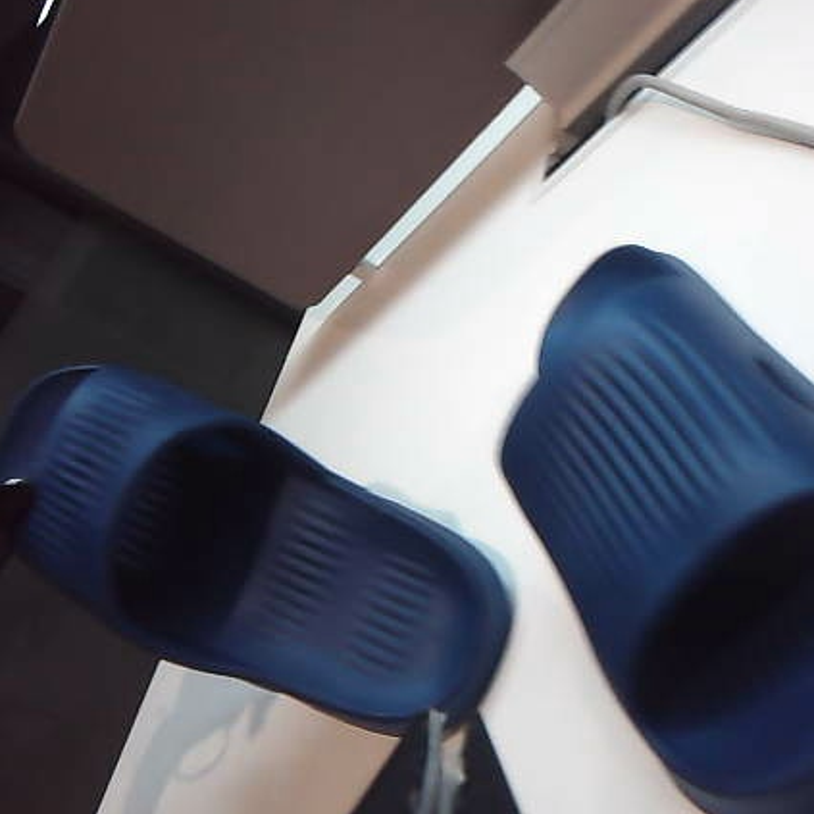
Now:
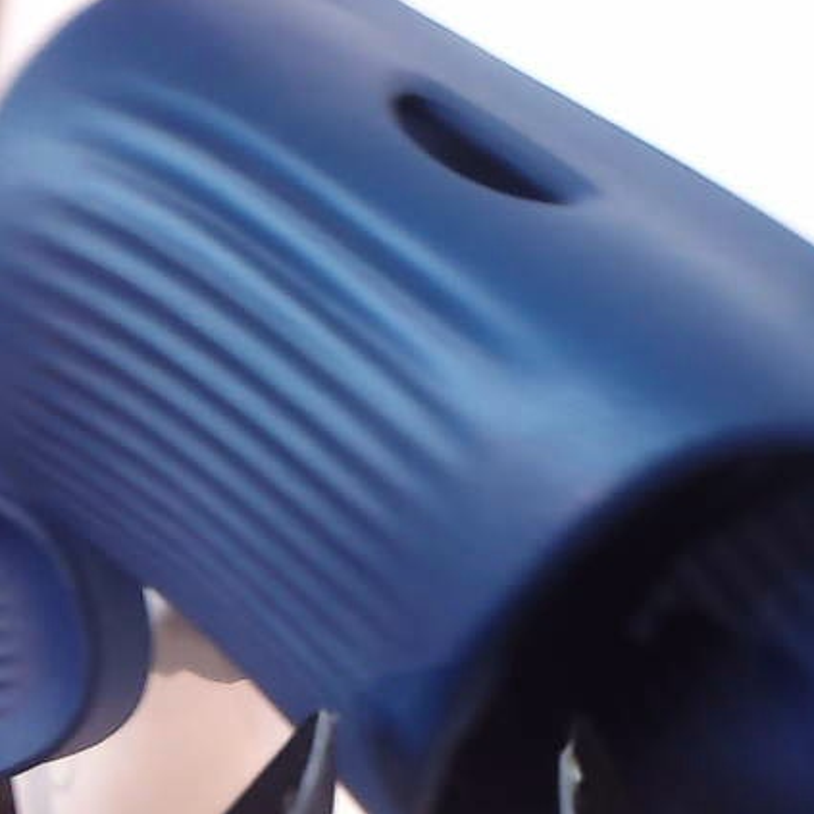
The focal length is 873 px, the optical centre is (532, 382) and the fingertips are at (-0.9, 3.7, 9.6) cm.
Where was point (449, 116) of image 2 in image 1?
[777, 373]
